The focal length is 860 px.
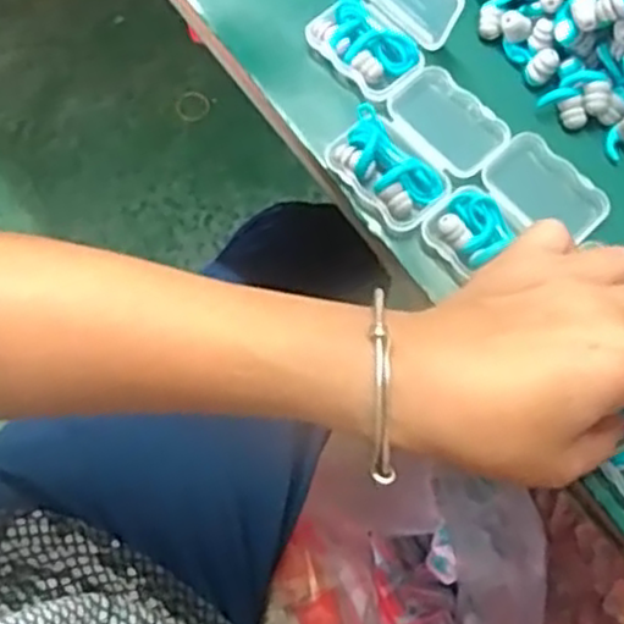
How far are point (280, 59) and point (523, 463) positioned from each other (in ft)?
0.763

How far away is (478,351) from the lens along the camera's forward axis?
293 mm

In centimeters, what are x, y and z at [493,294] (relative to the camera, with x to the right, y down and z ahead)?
(6.7, -0.7, 31.2)

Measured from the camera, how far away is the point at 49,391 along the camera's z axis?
0.309 m

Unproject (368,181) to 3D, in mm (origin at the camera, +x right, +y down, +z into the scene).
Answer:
(26, -61, 390)

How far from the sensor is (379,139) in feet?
1.271

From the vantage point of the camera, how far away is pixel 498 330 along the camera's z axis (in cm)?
29.7

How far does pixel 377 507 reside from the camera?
0.867 metres

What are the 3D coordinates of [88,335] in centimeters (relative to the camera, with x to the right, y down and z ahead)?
(-7.3, 0.7, 29.4)

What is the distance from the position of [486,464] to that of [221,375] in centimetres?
9.4

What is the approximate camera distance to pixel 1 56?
127.9cm

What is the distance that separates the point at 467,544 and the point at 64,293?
0.680 metres

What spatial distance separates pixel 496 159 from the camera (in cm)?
39.4

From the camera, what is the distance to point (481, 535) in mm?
886

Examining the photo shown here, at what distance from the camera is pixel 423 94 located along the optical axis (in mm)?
410
